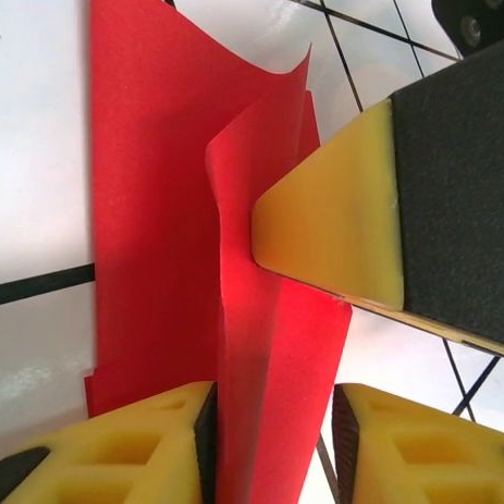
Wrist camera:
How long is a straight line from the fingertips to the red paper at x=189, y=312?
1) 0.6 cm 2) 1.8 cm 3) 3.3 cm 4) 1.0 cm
3) 3.3 cm
